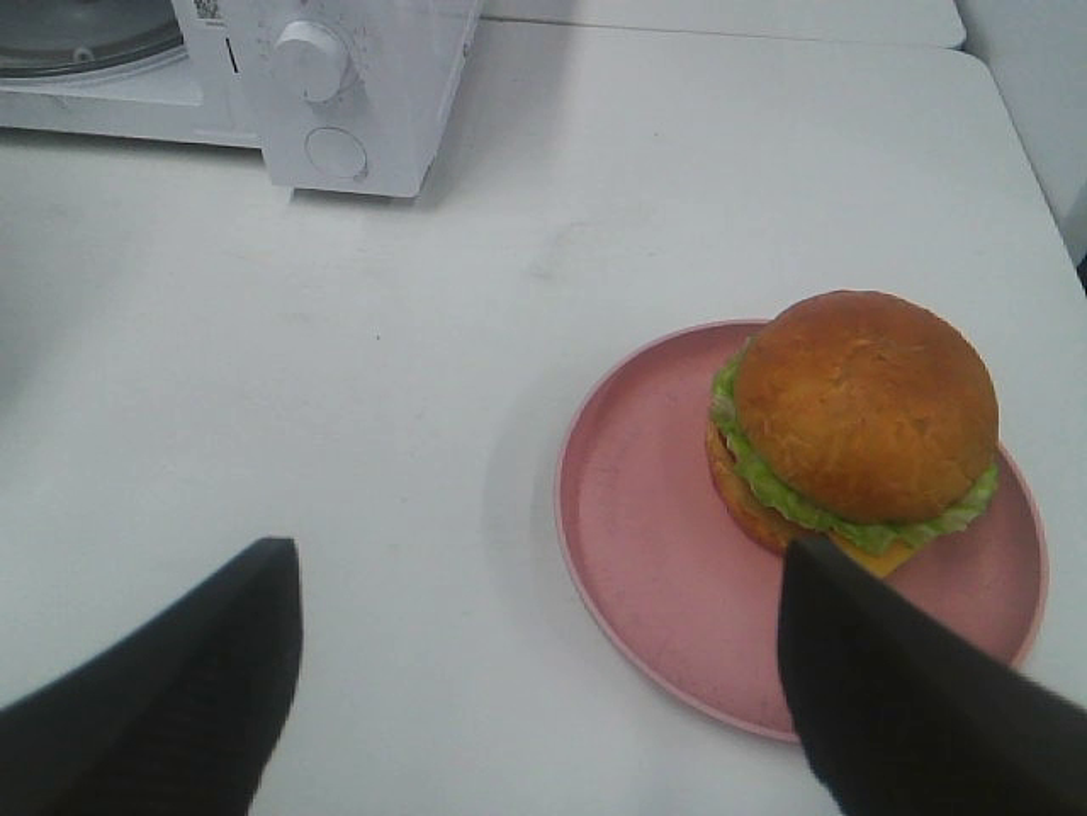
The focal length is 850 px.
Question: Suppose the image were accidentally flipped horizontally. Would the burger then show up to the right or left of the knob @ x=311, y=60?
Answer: left

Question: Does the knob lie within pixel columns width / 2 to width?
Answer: no

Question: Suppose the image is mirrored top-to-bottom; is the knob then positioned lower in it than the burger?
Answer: yes

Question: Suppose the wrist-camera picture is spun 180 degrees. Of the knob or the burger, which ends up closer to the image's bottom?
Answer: the knob

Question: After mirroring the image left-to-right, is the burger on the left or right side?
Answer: left

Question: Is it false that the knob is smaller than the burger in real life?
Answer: no

